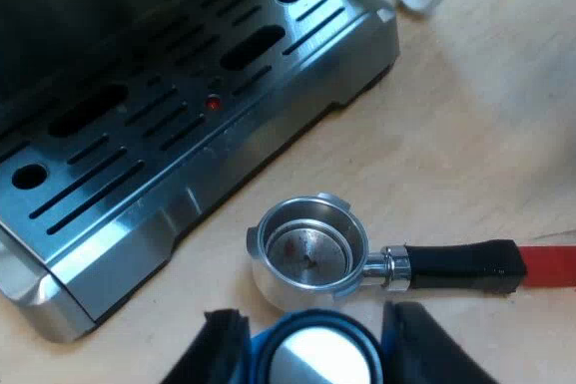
Q1. Is the handle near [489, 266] thinner than 0.4 inches in width?
A1. no

Q2. Which direction must the handle be moved, horizontally, to be centred in the photograph?
A2. left

